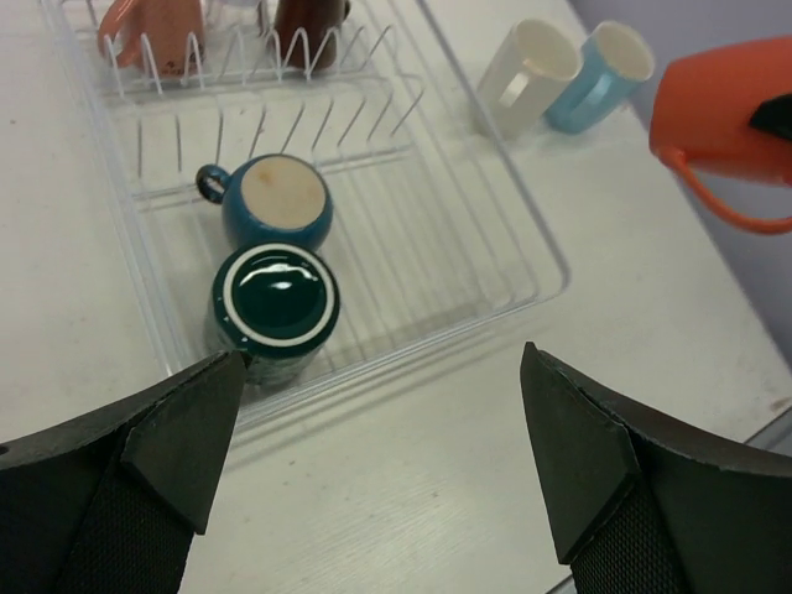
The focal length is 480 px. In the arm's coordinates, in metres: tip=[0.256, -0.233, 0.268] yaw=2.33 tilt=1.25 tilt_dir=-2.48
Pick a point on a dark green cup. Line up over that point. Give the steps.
Dark green cup: pixel (276, 300)
Going straight down, the gripper lands at: (292, 454)
Offset right in the image ≈ -0.028 m
Offset up in the image ≈ 0.083 m
Image right, in the arm's axes = (cos(yaw), sin(yaw)) = (cos(2.33), sin(2.33)) = (-0.688, 0.725)
Image up, in the arm's axes = (-sin(yaw), cos(yaw)) = (-0.725, -0.688)
Move = offset right × image right + offset up × image up = -0.028 × (-0.688, 0.725) + 0.083 × (-0.725, -0.688) = (-0.041, -0.077) m
Target = tip + move = (0.256, -0.233) + (-0.041, -0.077) = (0.215, -0.310) m
Length of the move = √((-0.041)² + (-0.077)²) = 0.087 m
Lined up to begin with (within 0.02 m)? 0.087 ≥ 0.02, so no
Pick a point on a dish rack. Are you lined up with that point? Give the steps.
Dish rack: pixel (438, 248)
Going straight down, the gripper lands at: (292, 454)
Offset right in the image ≈ 0.130 m
Offset up in the image ≈ 0.205 m
Image right, in the arm's axes = (cos(yaw), sin(yaw)) = (cos(2.33), sin(2.33)) = (-0.688, 0.725)
Image up, in the arm's axes = (-sin(yaw), cos(yaw)) = (-0.725, -0.688)
Move = offset right × image right + offset up × image up = 0.130 × (-0.688, 0.725) + 0.205 × (-0.725, -0.688) = (-0.238, -0.047) m
Target = tip + move = (0.256, -0.233) + (-0.238, -0.047) = (0.018, -0.280) m
Length of the move = √((-0.238)² + (-0.047)²) = 0.243 m
Lined up (within 0.02 m)? 0.243 ≥ 0.02, so no
